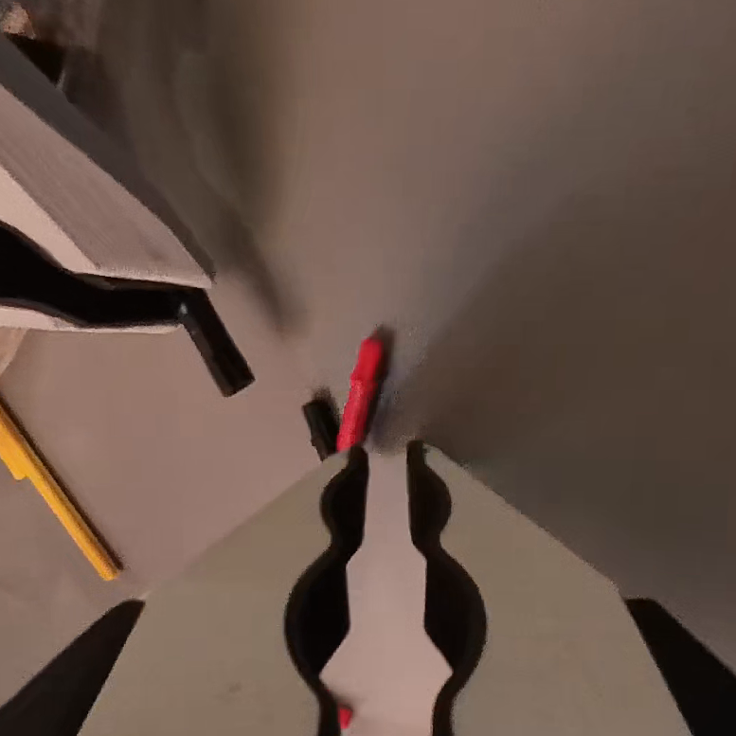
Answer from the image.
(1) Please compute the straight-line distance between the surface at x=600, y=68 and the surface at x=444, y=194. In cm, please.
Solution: About 3.0 centimetres apart.
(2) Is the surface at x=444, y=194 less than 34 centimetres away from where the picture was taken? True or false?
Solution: True
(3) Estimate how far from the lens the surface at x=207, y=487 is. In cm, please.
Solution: About 17.9 centimetres from the camera.
